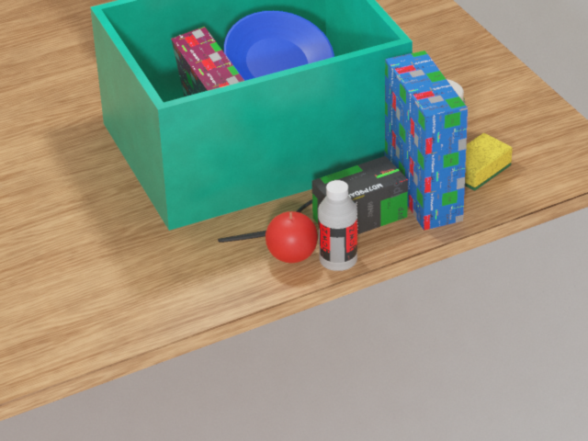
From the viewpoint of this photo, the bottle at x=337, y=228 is 8.4 feet away.
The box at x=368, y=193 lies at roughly 8.6 feet from the camera.
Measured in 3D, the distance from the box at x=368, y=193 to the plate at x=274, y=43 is 1.1 feet.
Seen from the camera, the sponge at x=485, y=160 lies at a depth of 9.0 feet.
